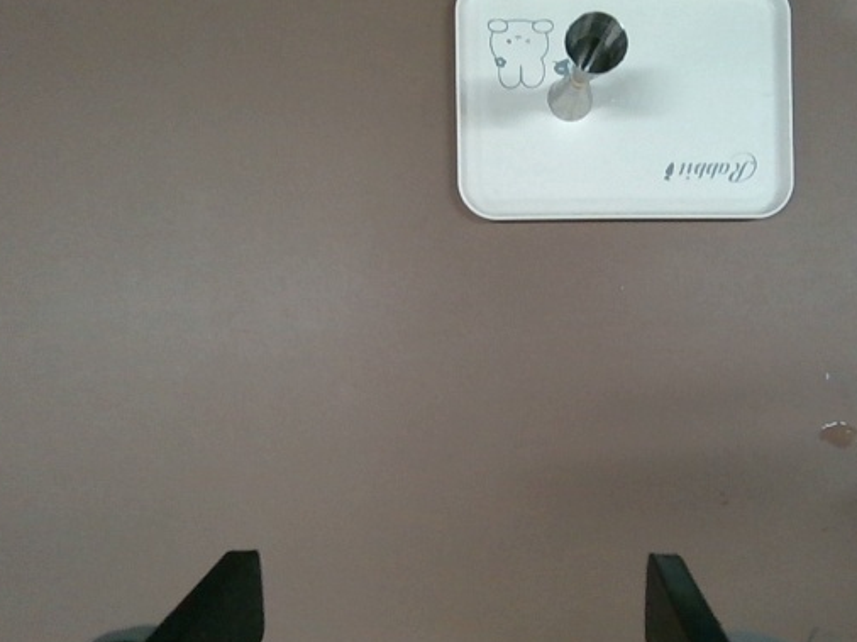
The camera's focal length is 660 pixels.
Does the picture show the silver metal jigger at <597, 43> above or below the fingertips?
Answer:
above
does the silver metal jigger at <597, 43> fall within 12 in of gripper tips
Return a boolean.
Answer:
false
